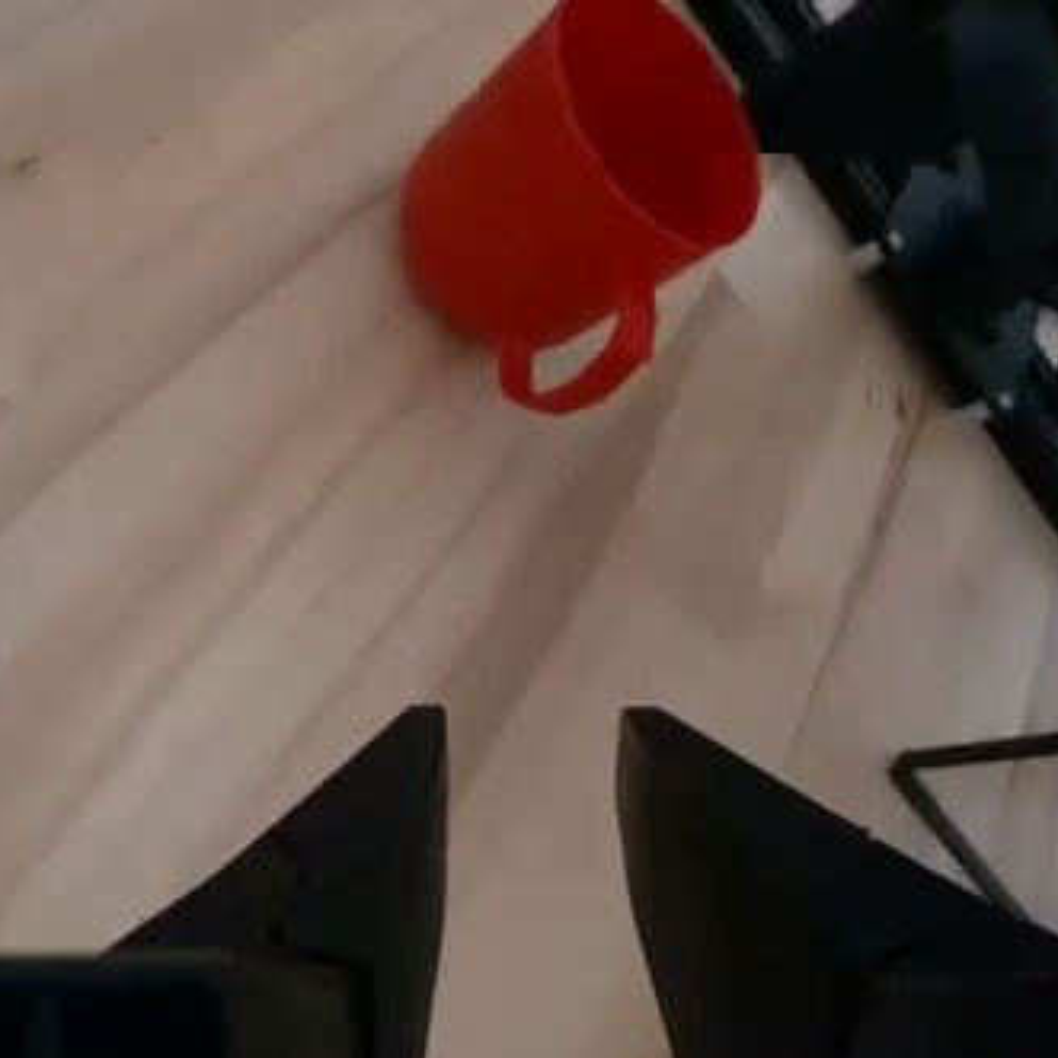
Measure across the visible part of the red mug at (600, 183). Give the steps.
Actual span ~ 11.3 cm
Edge pixels: (461, 330), (715, 63)
Span in the image = sqrt((715 - 461)**2 + (330 - 63)**2) = 369 px
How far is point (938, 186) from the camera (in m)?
0.56
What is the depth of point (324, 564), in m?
0.31
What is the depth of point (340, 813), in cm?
7.9
